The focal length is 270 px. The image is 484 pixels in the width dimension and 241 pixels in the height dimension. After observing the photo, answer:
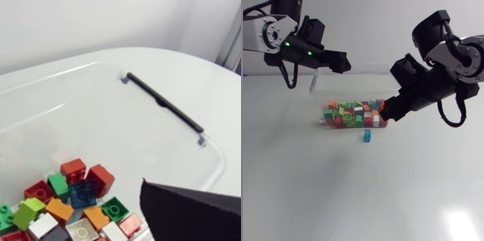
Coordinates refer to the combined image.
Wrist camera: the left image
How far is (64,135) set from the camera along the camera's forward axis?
1.083ft

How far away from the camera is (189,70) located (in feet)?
2.57

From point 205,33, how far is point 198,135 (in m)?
1.10

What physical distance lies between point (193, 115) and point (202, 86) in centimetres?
16.7

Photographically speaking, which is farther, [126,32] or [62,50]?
[126,32]

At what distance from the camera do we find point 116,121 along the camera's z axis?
0.34 m

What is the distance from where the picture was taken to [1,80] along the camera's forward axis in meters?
0.52

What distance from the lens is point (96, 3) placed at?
0.61 meters

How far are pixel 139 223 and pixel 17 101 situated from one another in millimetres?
216

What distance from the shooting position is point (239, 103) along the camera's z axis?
0.73 m

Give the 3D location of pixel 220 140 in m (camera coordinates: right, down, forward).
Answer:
(0.225, 0.044, 0.573)

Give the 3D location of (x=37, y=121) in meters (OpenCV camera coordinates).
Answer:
(-0.088, 0.001, 0.277)

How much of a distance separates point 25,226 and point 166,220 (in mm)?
247

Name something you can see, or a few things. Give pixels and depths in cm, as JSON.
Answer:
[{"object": "piled bricks", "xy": [44, 239], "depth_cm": 28.0}]

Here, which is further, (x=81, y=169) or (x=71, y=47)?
(x=71, y=47)

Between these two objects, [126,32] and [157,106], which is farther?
[126,32]

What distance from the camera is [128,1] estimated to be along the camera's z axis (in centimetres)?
69.6

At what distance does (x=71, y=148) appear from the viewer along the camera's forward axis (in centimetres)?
36.1
